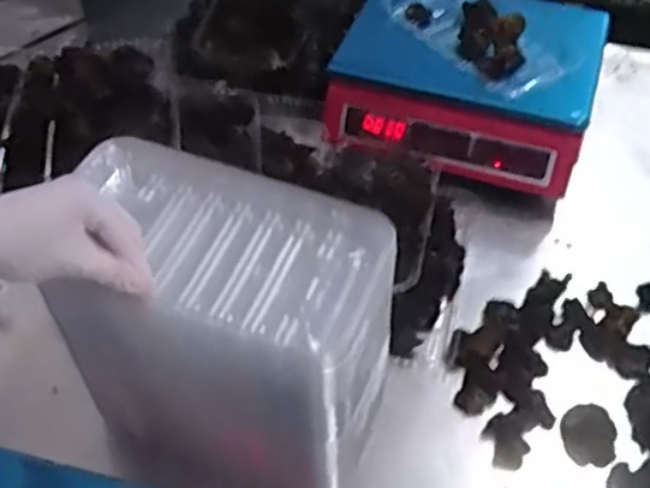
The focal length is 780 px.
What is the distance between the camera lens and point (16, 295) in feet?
2.733

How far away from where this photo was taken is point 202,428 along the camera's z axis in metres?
0.622

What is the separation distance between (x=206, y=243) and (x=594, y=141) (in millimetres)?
591

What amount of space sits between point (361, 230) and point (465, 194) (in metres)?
0.343

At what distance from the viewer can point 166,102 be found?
81.1 cm

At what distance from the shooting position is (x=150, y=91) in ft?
2.640

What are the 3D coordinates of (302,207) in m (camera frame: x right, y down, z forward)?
(-0.017, -0.027, 0.575)

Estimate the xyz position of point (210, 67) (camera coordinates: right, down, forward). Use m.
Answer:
(-0.145, -0.225, 0.998)

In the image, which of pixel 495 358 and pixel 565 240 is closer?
pixel 495 358

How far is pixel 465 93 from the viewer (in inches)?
33.88

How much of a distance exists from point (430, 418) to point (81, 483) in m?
0.305

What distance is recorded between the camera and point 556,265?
32.34 inches

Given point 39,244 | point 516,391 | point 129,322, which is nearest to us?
point 39,244

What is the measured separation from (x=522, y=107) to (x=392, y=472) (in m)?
0.419

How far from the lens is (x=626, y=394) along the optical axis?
72.4 cm

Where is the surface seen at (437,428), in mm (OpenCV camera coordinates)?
(103, 168, 707)

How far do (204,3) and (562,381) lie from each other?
2.325ft

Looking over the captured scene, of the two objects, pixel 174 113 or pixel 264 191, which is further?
pixel 174 113

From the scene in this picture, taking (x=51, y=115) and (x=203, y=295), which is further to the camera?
(x=51, y=115)

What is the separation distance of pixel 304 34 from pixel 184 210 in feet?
1.644

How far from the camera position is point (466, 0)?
93.8cm

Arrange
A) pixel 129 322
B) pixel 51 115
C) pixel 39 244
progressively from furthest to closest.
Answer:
1. pixel 51 115
2. pixel 129 322
3. pixel 39 244

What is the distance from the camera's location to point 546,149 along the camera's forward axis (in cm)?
85.0
